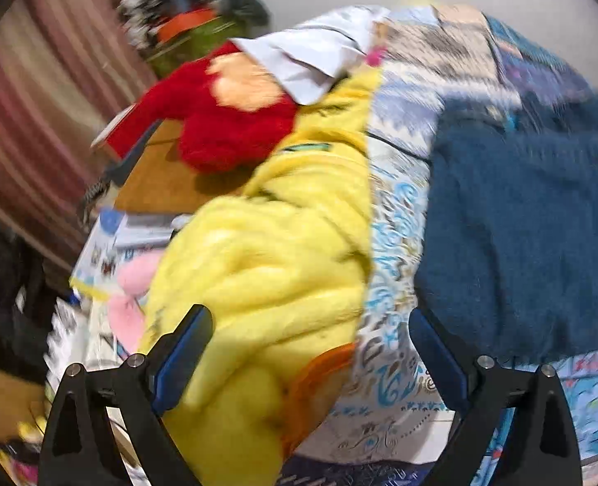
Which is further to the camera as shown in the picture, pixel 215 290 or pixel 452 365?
pixel 215 290

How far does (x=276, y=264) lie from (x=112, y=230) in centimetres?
53.5

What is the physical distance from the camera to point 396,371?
112mm

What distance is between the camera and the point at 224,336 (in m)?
0.10

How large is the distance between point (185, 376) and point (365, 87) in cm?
36.1

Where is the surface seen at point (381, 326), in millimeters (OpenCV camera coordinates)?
(41, 42, 117)

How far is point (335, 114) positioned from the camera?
297 millimetres

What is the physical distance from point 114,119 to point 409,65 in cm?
88.3

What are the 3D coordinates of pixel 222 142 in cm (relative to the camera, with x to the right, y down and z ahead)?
(-9.6, -12.3, 28.7)

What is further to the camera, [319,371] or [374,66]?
[374,66]

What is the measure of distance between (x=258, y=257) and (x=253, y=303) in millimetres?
25

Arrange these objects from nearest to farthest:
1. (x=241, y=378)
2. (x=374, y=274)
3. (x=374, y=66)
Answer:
(x=241, y=378) < (x=374, y=274) < (x=374, y=66)

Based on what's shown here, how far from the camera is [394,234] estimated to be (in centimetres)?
14.5

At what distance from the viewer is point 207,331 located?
0.318 feet

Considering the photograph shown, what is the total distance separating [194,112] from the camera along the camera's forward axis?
0.939ft

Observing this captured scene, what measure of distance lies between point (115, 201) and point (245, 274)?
42.3 centimetres

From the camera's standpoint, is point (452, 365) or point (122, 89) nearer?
point (452, 365)

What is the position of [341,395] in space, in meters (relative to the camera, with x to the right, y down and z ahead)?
(0.020, 0.074, 0.106)

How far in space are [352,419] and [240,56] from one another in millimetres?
450

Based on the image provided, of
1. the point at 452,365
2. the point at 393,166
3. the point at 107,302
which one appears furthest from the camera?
the point at 107,302

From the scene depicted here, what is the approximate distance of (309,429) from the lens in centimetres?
9.9

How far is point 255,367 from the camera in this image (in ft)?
0.34

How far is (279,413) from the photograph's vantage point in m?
0.10
